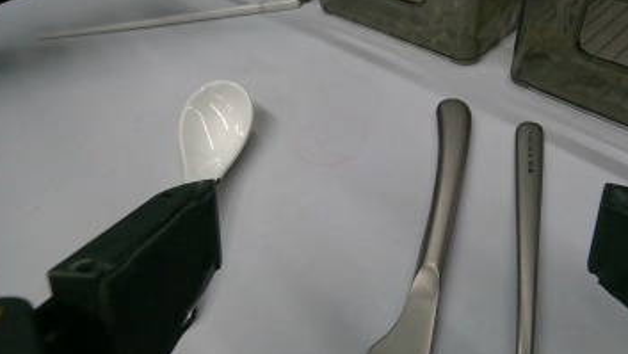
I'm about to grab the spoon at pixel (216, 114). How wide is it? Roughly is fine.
Around 4 cm
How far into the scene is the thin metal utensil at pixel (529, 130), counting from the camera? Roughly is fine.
Around 19 cm
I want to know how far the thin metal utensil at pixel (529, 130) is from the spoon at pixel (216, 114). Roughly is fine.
Around 17 cm
